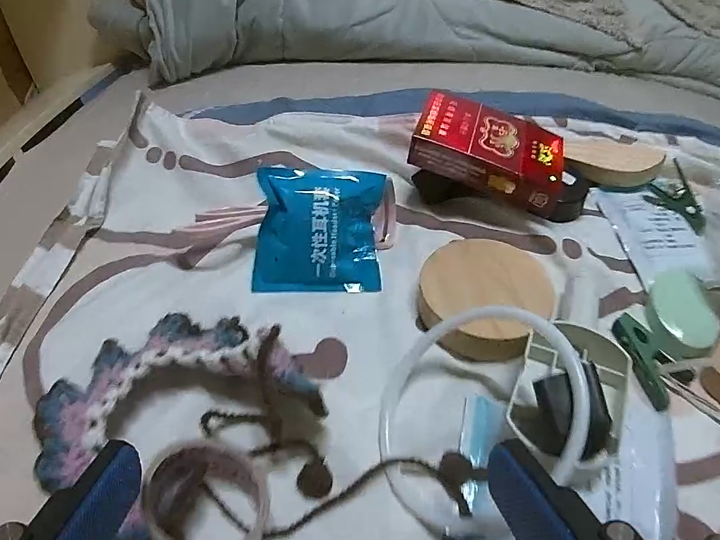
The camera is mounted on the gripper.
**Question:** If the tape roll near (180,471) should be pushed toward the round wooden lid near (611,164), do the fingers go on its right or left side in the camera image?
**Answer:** Left

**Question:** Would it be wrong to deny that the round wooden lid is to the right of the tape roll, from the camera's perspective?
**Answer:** Yes

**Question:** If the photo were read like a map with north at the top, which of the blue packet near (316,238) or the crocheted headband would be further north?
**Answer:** The blue packet

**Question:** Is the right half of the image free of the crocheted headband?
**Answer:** Yes

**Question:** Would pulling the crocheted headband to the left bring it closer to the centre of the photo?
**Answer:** No

